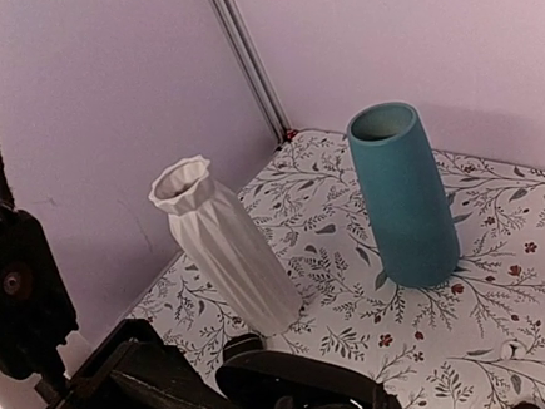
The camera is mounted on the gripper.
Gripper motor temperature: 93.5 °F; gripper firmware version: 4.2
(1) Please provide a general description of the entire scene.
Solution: A white vase with a faceted, ribbed surface and a smooth teal vase stand on a surface covered with a floral and leafy pattern. Pale, pinkish-lilac walls rise behind them, with a metallic strip running along the corner. Black parts of a gripper are visible along the left and lower edges of the photo.
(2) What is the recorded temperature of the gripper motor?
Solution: The recorded temperature of the gripper motor is 93.5 °F.
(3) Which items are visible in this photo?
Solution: The photo shows a white vase, a teal vase, a surface with a floral pattern, pale walls, a metallic corner strip and parts of a black gripper.
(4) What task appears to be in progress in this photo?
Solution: Possibly grasping or moving a vase
(5) Looking at the teal vase near (404, 197), how wide is it?
Solution: Around 82 mm, I'd say.
